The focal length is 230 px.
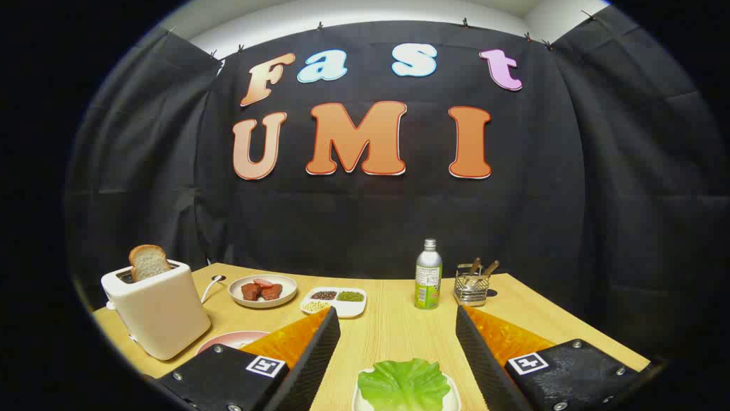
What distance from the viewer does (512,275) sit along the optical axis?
0.73m

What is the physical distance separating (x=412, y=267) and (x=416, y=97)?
0.74 metres

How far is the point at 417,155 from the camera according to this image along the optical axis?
0.79 m

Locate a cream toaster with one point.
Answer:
(156, 308)

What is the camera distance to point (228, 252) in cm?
104.4

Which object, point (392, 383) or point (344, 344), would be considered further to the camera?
point (344, 344)

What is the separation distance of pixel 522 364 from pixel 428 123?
85.0 centimetres

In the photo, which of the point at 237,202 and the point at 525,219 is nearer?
the point at 525,219

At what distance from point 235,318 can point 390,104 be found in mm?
921

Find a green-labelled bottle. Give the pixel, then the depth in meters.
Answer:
(427, 275), 0.500 meters

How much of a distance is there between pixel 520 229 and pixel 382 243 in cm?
53.1

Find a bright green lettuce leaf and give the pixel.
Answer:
(406, 389)

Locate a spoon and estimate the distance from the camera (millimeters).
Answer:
[472,271], 457 millimeters

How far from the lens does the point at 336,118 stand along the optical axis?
2.756ft

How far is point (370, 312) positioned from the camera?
1.728 ft

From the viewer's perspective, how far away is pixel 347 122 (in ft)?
2.73

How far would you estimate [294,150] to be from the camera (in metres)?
0.89

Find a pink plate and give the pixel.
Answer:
(223, 341)

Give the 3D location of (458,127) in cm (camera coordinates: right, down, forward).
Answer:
(32.9, -33.3, 75.2)

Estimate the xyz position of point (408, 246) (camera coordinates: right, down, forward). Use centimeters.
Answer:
(15.5, 17.0, 82.2)

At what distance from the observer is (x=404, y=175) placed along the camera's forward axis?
0.81m

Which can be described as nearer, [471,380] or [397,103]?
[471,380]
